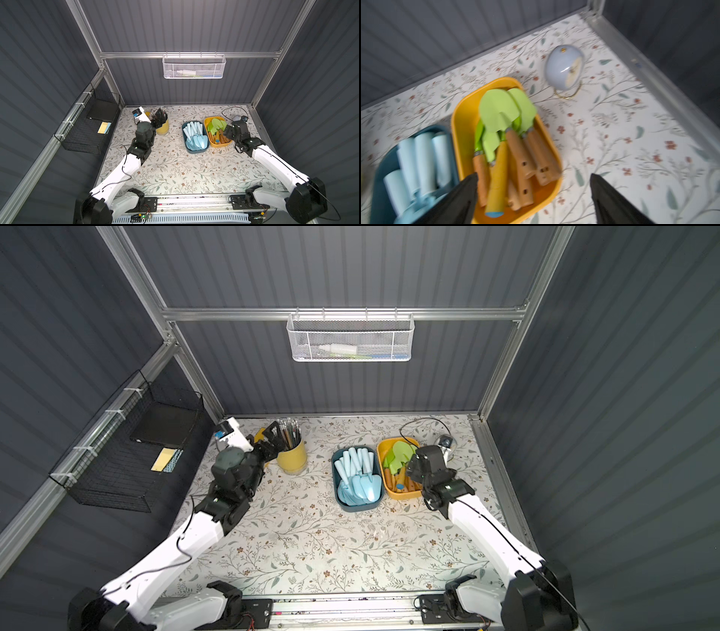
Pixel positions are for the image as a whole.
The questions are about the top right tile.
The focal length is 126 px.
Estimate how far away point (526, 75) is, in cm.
36.5
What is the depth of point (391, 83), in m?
0.45
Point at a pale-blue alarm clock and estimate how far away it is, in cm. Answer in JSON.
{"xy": [565, 68], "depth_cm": 23.9}
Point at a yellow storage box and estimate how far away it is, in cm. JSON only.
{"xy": [457, 127], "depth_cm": 26.2}
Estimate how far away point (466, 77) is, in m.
0.41
